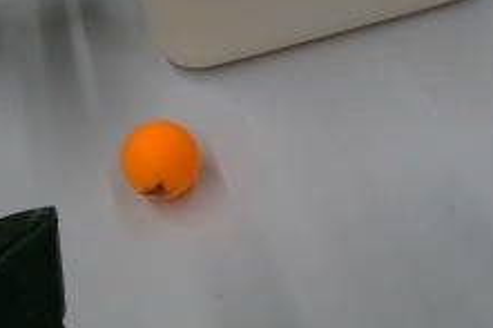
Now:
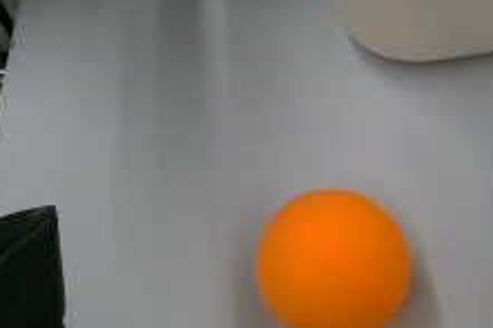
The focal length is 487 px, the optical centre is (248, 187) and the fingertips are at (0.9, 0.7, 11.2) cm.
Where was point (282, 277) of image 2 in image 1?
[131, 161]
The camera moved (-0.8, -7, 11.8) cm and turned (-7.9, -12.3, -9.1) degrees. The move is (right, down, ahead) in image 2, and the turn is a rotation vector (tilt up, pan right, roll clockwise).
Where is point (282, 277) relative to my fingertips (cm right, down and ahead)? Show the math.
Match in image 1: (131, 161)
Lens distortion: small
With the camera's turn undone = (131, 161) rotated by (7.9, 12.3, 9.1) degrees = (247, 84)
Disparity in y = 84 - 277 = -193 px
Pixels from centre = 84 - 187 = -103 px
Depth = (focal length * move down - pixels from centre * move ahead) / disparity = (487 * (-7) - (-103) * 11.8) / (-193) = (-3409 - (-1215.4)) / (-193) = -2193.6 / (-193) = 11.4 cm
Right of the camera = (x - centre x) * depth / focal length = (282 - 248) * 11.4 / 487 = 0.8 cm
Down from the camera = (y - centre y) * depth / focal length = (277 - 187) * 11.4 / 487 = 2.1 cm
Offset = (right, down, depth) - fingertips = (0.8, 2.1, 11.4) - (0.9, 0.7, 11.2) = (-0.1, 1.4, 0.2) cm
Would closing now pinch that exact spot? maybe
